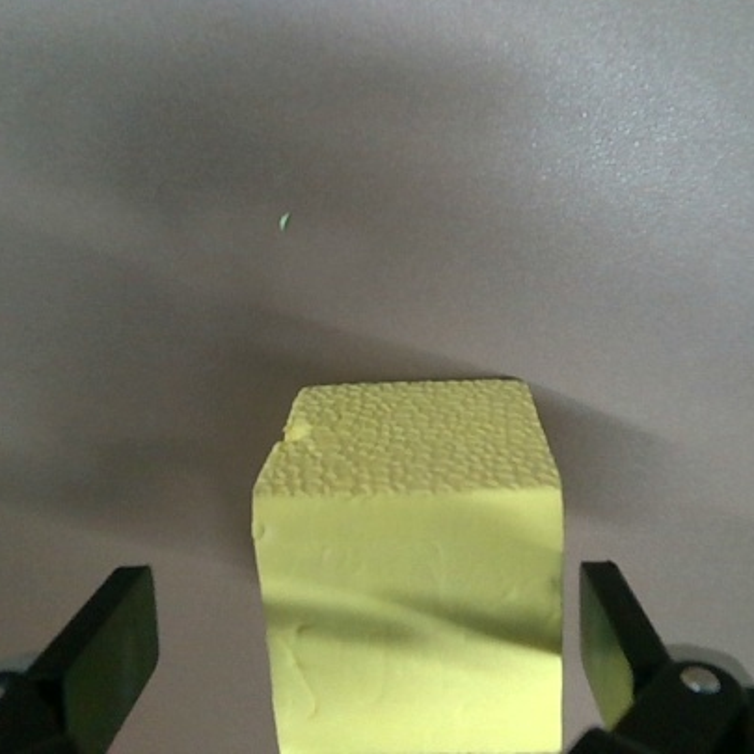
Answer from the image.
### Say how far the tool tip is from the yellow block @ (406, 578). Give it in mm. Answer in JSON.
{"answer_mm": 32}

